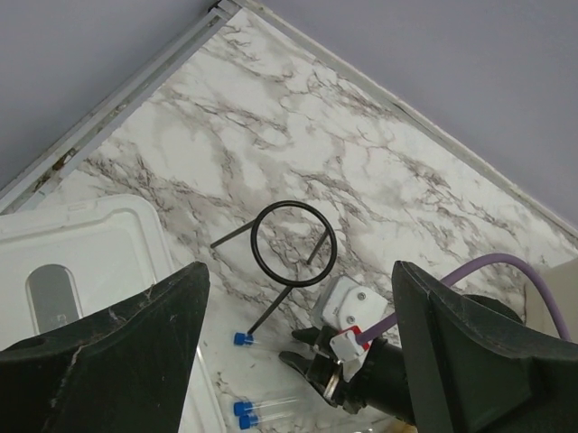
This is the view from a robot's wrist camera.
If this photo were cut into a left photo and a right photo, which one, left or right, would the white lid seen at (96, 236) mostly fit into? -> left
If this photo were rotated 180 degrees, which would then sit nearer the bottom edge, the white lid seen at (96, 236) or the blue cap seen at (242, 406)? -> the white lid
Sweeping left in the camera image, does the gripper travel away from or toward the blue cap seen at (242, 406)? -> toward
Is the blue cap seen at (242, 406)'s center x pixel coordinate greater than the white lid seen at (96, 236)'s? -> yes
